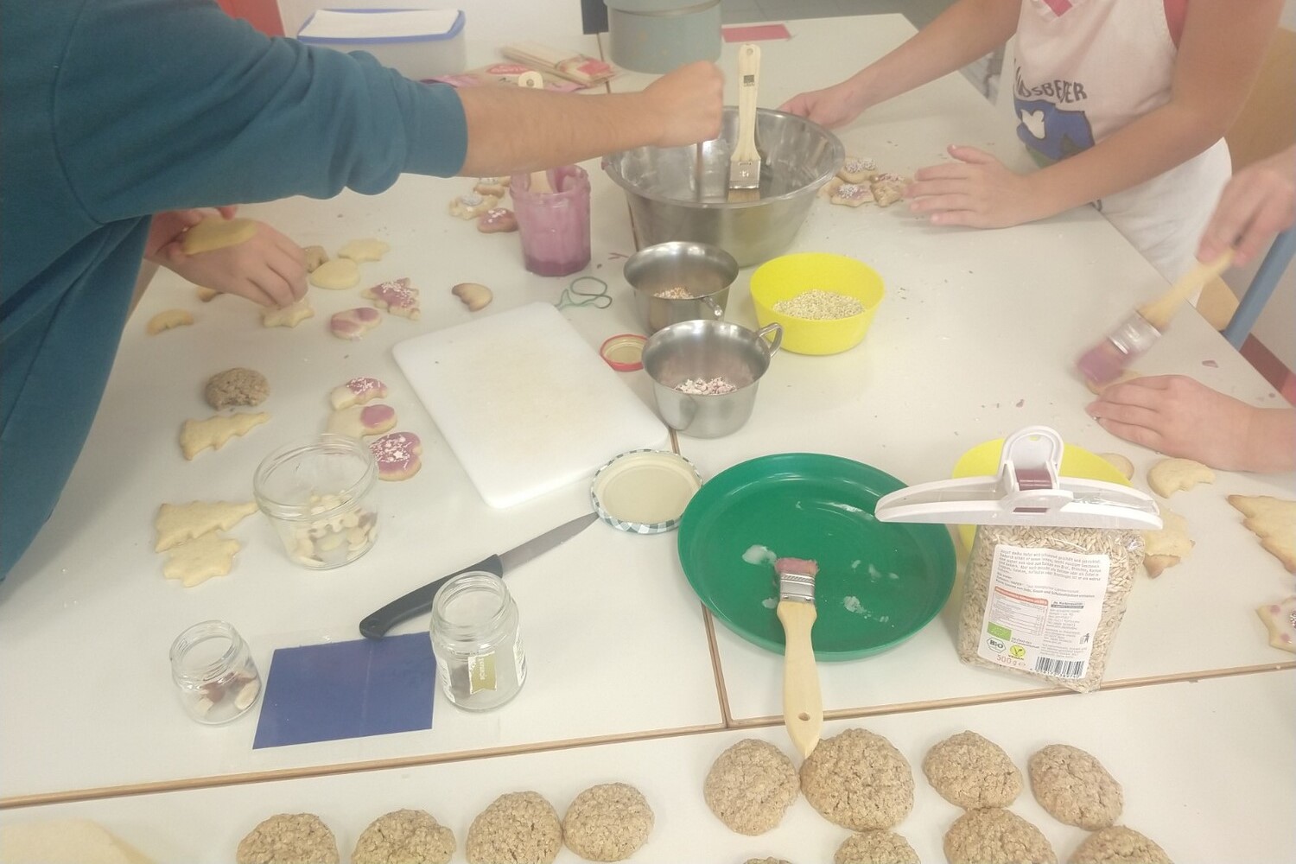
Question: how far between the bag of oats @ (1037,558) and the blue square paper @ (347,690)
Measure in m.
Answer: 0.505 m.

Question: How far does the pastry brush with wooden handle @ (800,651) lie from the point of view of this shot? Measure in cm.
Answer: 77.2 cm.

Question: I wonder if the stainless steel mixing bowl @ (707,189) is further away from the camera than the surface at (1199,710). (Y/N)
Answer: Y.

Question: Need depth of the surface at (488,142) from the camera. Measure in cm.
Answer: 96.0 cm.

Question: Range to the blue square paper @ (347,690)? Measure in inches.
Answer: 31.3 in.

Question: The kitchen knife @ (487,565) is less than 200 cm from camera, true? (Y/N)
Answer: Y.

